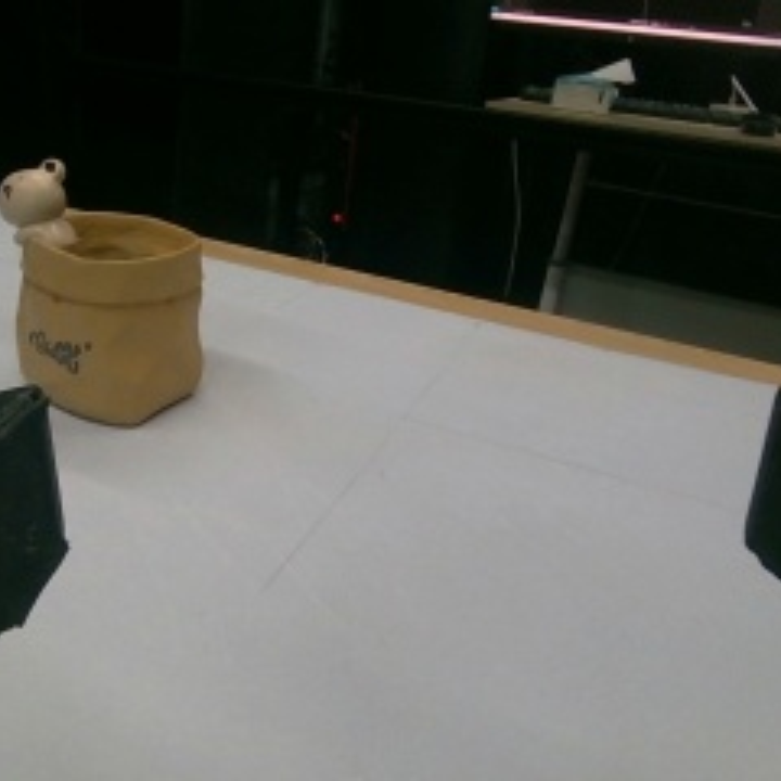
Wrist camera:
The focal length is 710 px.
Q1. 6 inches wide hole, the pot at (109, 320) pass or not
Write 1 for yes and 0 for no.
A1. 1

